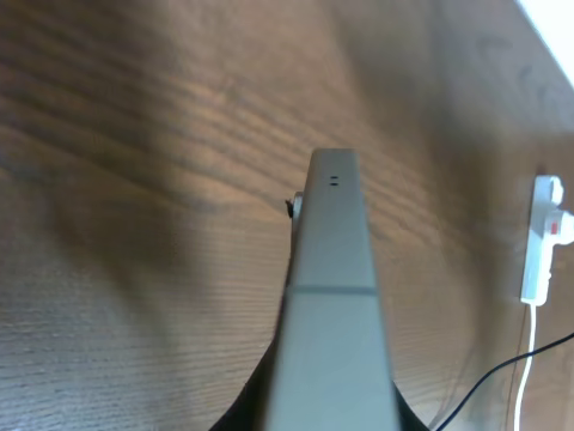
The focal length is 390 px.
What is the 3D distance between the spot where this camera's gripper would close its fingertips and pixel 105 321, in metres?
0.143

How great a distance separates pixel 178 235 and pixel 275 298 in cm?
8.4

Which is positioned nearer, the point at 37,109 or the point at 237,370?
the point at 37,109

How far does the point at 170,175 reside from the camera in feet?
0.703

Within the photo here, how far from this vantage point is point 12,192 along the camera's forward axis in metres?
0.173

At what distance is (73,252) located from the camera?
0.188 m

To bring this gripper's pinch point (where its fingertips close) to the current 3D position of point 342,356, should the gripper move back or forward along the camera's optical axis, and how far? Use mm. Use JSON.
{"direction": "back", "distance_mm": 29}

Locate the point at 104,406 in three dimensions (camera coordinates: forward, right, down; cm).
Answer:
(20.2, -9.0, 9.5)

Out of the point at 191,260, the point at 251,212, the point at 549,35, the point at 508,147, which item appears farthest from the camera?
the point at 549,35

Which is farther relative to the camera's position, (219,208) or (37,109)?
(219,208)

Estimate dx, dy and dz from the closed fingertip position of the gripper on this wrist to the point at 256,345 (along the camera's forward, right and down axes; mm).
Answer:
(165, -28, 52)

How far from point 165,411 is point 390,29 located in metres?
0.326

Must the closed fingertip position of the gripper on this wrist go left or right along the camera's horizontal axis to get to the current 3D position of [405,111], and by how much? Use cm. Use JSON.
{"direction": "right", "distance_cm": 10.1}

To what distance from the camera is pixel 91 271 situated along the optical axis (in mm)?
194

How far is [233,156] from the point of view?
23.8 cm

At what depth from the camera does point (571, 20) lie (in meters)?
0.515

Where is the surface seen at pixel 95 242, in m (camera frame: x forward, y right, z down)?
(0.194, -0.091, 0.013)

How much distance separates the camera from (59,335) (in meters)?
0.187

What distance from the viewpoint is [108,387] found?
20.2 cm

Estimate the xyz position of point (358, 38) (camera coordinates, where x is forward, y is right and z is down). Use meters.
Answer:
(0.299, 0.056, -0.138)

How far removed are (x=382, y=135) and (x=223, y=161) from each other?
6.11 inches

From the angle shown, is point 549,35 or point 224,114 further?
point 549,35

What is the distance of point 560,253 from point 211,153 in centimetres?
76.4

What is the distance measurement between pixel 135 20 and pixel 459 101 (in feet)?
1.115

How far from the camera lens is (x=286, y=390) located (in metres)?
0.061

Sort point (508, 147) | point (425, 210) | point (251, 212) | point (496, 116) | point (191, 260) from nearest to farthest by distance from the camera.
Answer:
point (191, 260) < point (251, 212) < point (425, 210) < point (496, 116) < point (508, 147)

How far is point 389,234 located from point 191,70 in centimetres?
21.4
